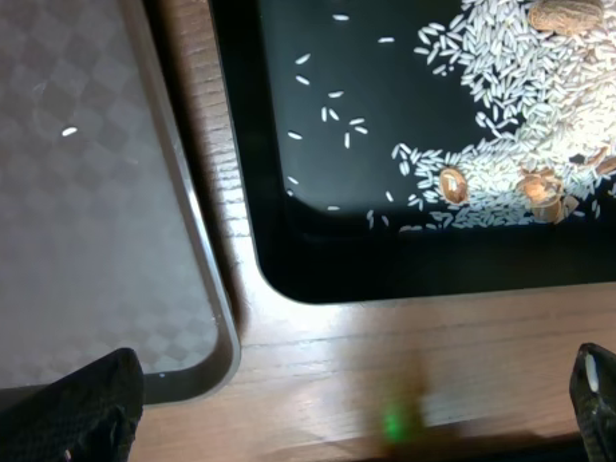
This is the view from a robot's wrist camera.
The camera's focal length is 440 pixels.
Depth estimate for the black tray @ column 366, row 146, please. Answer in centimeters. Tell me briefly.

The black tray @ column 366, row 146 lies at roughly 20 centimeters from the camera.

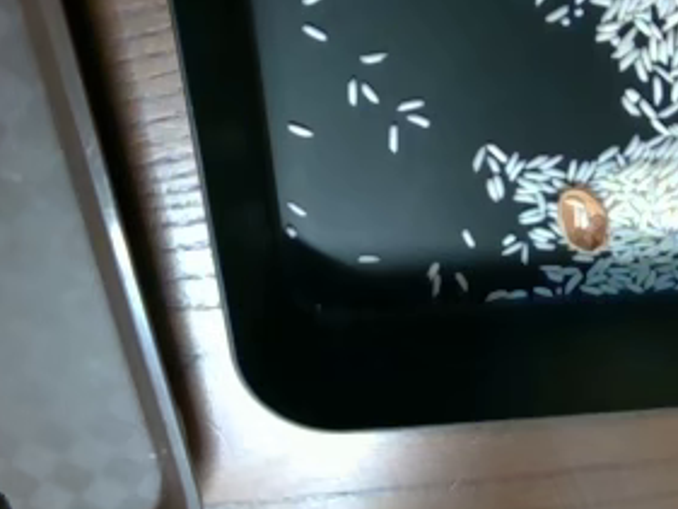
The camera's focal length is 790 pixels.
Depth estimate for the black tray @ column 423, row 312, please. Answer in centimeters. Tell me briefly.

The black tray @ column 423, row 312 lies at roughly 23 centimeters from the camera.

